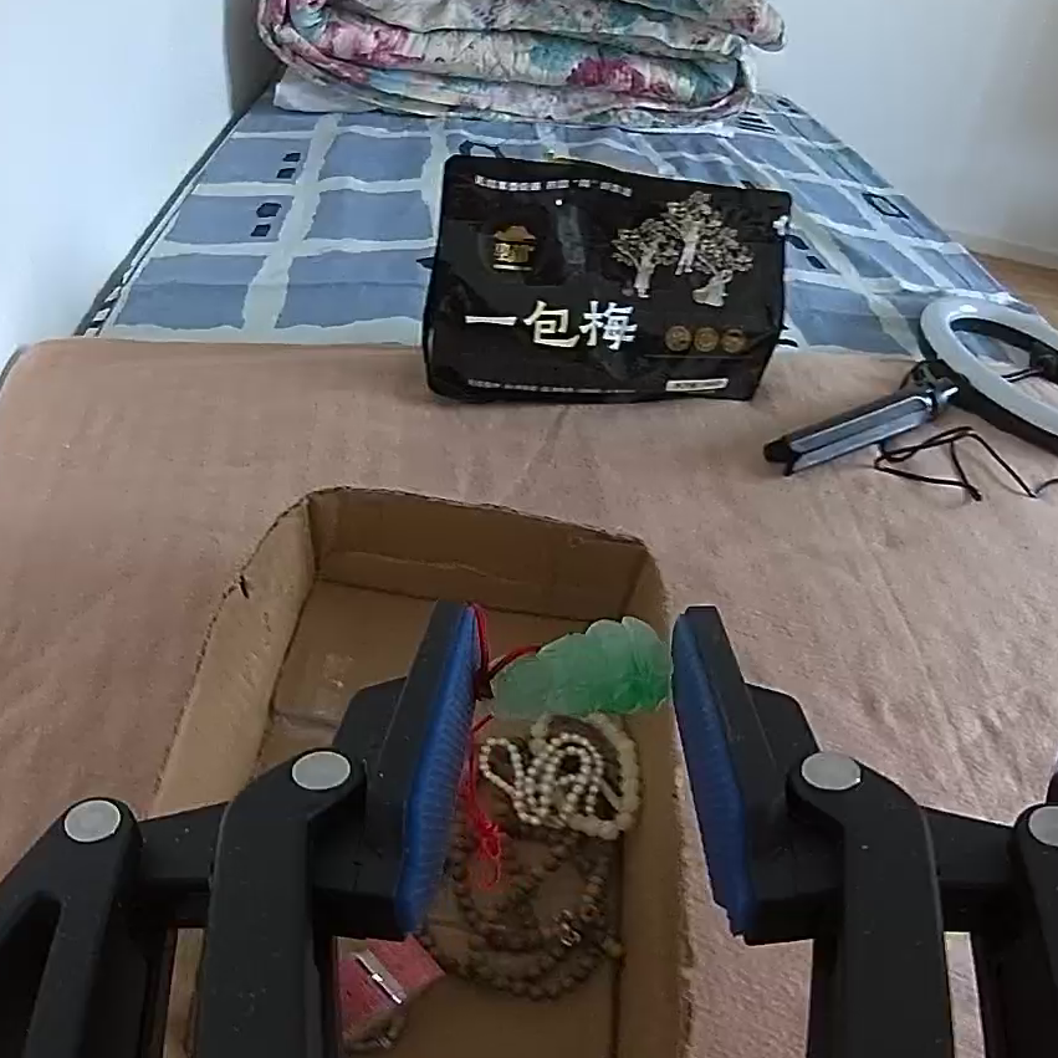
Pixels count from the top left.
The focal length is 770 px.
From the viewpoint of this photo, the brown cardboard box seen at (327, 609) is 34.8 centimeters away.
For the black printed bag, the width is 14.8 centimeters.
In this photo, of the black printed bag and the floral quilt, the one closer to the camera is the black printed bag.
